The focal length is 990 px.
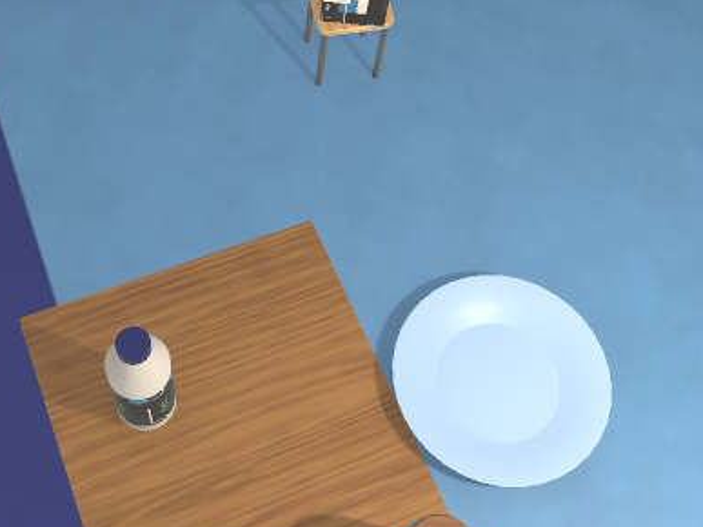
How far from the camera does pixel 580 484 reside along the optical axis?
0.994 meters

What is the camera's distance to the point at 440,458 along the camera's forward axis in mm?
966

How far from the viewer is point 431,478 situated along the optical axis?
3.213ft

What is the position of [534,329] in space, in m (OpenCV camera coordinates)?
(0.194, 0.070, 1.054)

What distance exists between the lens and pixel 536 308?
105.7 cm

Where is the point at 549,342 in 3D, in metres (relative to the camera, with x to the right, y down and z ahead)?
(0.208, 0.083, 1.050)

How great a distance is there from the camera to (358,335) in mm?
1037

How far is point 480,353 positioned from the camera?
103.9 cm

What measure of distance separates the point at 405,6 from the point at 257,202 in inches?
13.44

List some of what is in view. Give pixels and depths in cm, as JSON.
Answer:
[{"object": "bottle", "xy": [140, 378], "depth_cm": 85.9}, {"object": "plate", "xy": [502, 380], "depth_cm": 102.8}]

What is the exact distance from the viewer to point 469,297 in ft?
3.457

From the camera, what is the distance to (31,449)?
5.548ft

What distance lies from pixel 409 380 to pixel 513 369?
113 mm

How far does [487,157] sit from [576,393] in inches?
11.60

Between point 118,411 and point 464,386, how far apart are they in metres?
0.345
